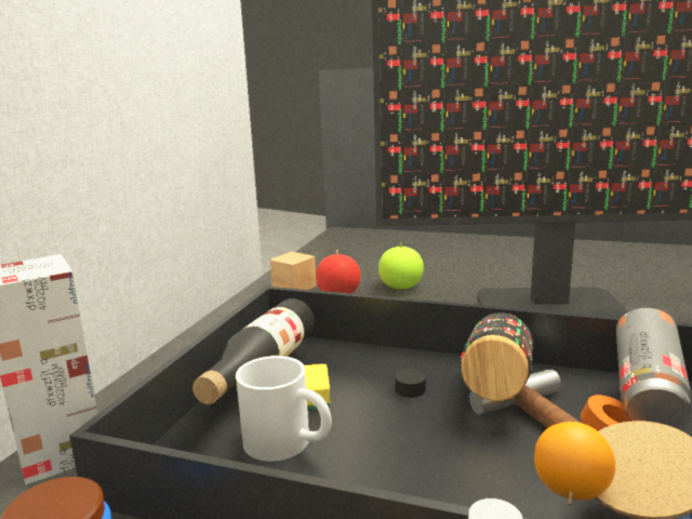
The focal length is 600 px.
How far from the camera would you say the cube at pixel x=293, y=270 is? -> Somewhere near 105.3cm.
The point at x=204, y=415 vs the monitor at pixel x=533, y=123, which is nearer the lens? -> The point at x=204, y=415 is closer to the camera.
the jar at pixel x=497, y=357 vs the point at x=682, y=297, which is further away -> The point at x=682, y=297 is further.
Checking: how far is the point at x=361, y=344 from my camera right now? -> About 86.1cm.
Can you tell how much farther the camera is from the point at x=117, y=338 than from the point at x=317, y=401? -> Around 52.1cm, I think.
